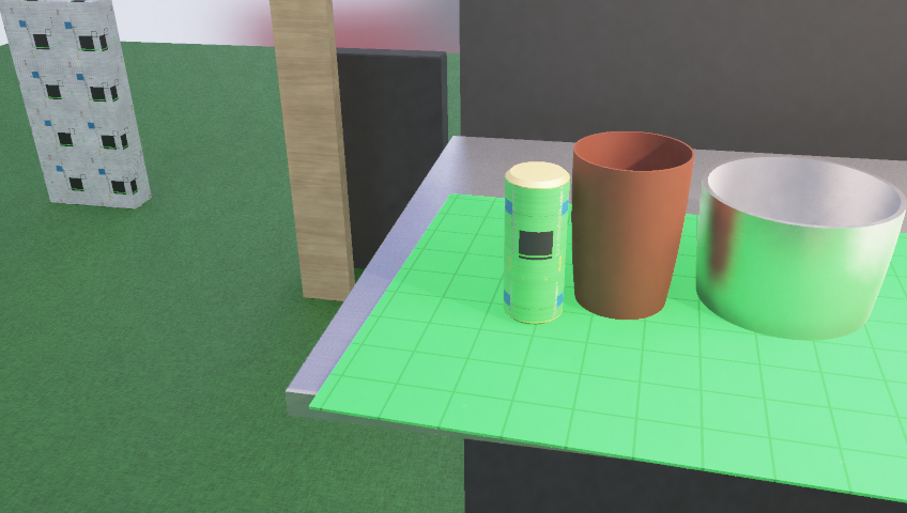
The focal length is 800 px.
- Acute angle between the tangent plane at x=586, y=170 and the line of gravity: 0 deg
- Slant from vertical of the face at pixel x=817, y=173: 1 deg
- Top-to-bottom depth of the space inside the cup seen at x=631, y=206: 0.14 m
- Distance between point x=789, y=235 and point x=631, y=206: 0.12 m
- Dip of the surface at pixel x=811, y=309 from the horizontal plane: 85 deg
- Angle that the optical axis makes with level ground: 27 deg
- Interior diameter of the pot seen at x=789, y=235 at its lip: 0.15 m
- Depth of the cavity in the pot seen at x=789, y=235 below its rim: 0.10 m
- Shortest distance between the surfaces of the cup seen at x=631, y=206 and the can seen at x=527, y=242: 0.01 m
